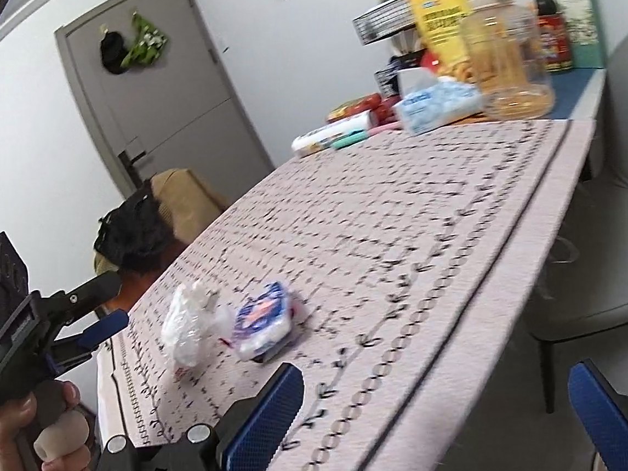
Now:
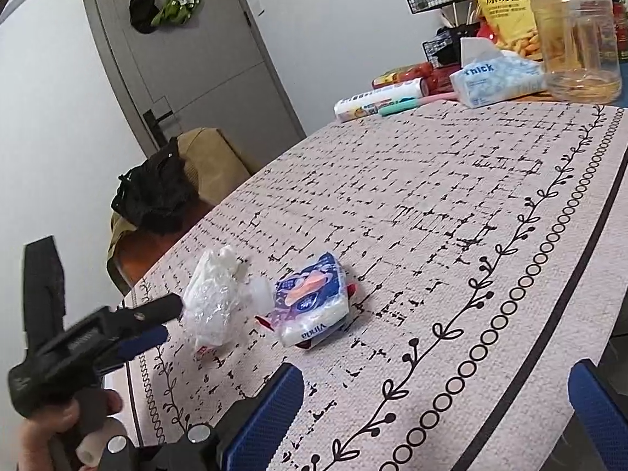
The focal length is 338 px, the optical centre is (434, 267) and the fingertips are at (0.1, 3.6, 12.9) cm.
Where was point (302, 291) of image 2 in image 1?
[256, 315]
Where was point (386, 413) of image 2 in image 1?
[318, 409]
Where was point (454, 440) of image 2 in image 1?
[368, 428]
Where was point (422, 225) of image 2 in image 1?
[357, 251]
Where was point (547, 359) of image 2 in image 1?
[447, 358]
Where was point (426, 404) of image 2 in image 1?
[348, 400]
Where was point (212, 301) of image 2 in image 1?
[185, 328]
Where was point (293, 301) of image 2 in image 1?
[248, 324]
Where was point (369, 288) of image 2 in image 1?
[311, 309]
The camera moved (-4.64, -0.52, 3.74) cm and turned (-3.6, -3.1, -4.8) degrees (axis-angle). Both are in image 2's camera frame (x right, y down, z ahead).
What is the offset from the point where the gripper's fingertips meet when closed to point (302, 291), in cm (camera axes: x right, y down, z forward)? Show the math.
In image 1: (256, 315)
Lens distortion: too large to triangulate
Depth by eye ≈ 23.9 cm
Right of the camera ≈ -9.9 cm
Down from the camera ≈ 1.8 cm
Offset = (right, down, depth) - fingertips = (-9.9, 1.8, 23.9) - (0.1, 3.6, 12.9) = (-10.0, -1.8, 11.0) cm
If I closed now, would that point be between the fingertips? no
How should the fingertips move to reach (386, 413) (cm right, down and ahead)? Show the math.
In image 1: (318, 409)
Lens distortion: too large to triangulate
Depth by eye ≈ 17.5 cm
Right of the camera ≈ -2.7 cm
Down from the camera ≈ 8.2 cm
Offset = (right, down, depth) - fingertips = (-2.7, 8.2, 17.5) - (0.1, 3.6, 12.9) = (-2.8, 4.6, 4.6) cm
If I closed now, would that point be between the fingertips? no
